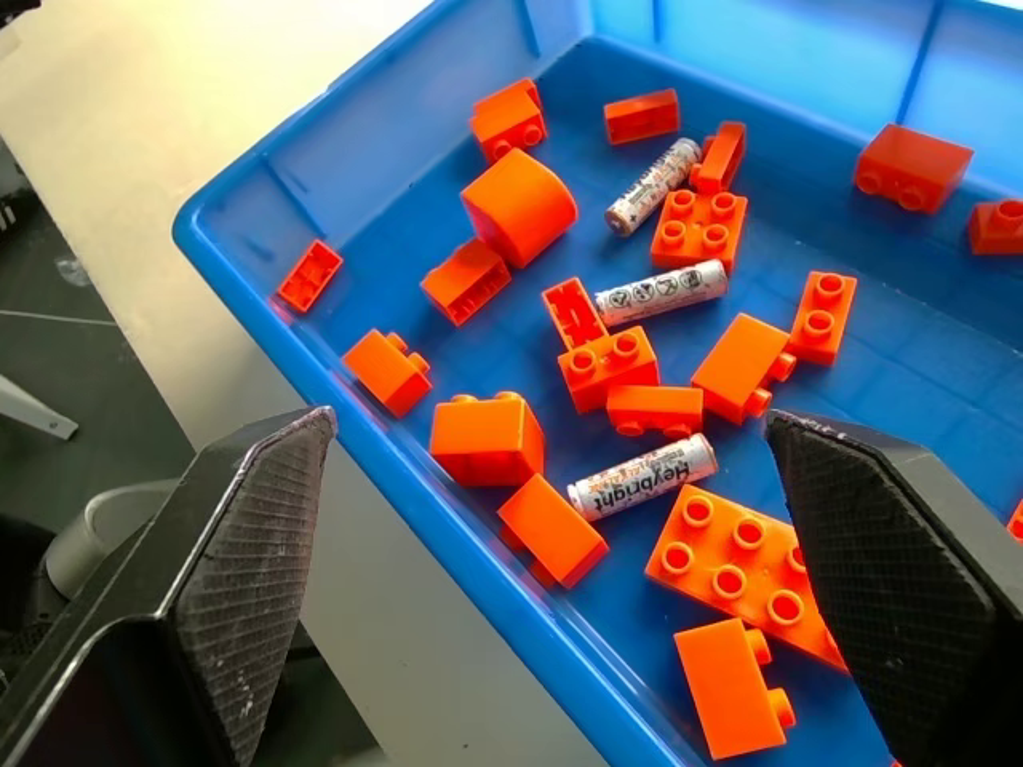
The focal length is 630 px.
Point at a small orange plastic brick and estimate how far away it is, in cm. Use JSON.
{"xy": [378, 360], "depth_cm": 23.6}
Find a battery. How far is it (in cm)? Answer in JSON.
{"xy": [644, 478], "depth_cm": 18.8}
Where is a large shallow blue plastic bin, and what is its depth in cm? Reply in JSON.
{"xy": [363, 171], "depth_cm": 28.1}
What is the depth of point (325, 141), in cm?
26.3
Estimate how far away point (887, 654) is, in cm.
7.0
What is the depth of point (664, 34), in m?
0.277
